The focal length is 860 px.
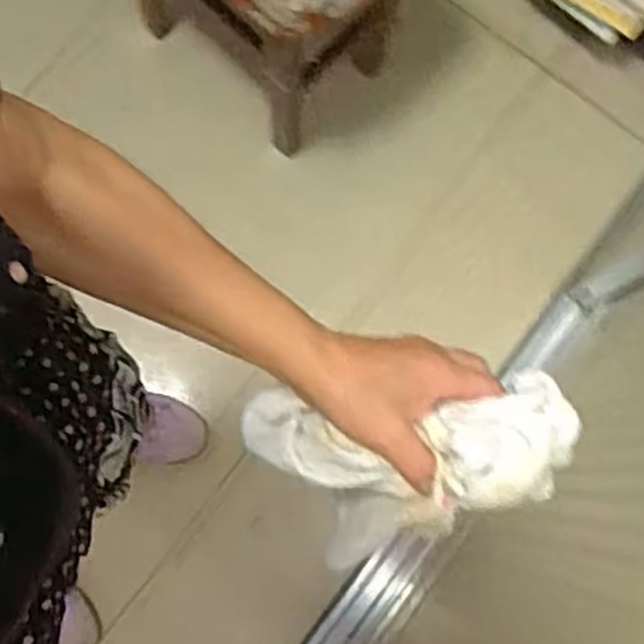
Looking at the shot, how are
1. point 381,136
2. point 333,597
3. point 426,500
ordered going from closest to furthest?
point 426,500, point 333,597, point 381,136

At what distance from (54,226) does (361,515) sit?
0.269 metres

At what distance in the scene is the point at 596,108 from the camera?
4.538ft

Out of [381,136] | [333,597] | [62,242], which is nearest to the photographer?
[62,242]

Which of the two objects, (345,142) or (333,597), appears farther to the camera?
(345,142)

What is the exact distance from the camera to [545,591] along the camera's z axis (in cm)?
123.7

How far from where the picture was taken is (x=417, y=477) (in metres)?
0.478

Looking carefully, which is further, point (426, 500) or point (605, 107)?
point (605, 107)

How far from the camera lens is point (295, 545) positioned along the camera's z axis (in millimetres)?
1217

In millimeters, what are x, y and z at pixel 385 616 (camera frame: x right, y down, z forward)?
(84, 391, 1141)

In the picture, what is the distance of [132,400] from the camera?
0.646m

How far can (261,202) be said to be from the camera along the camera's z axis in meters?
1.411

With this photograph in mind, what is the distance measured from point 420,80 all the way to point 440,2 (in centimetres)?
12.6

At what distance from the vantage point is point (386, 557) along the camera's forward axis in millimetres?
1198

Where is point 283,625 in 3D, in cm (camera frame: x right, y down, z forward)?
(-5.3, 42.6, 120.1)

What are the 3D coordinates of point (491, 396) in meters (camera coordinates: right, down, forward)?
(0.095, 0.042, 0.488)

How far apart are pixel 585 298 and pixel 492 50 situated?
433 millimetres

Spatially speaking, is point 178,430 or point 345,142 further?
point 345,142

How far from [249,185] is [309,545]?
0.579 meters

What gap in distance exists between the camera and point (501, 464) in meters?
0.467

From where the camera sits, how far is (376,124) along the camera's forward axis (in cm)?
135.0

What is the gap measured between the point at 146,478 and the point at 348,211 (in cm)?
52.2

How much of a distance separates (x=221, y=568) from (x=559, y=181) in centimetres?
76.7
